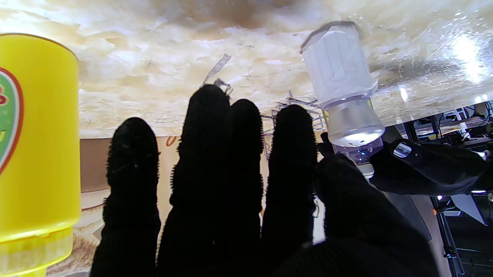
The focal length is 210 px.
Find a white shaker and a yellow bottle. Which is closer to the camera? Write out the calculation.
White shaker: pixel (342, 84), depth ≈ 15.2 cm
Yellow bottle: pixel (38, 134), depth ≈ 11.8 cm
Comparison: 11.8 < 15.2
Closer: yellow bottle
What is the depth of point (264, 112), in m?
0.374
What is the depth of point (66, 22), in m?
0.122
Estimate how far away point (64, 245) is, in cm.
11.9
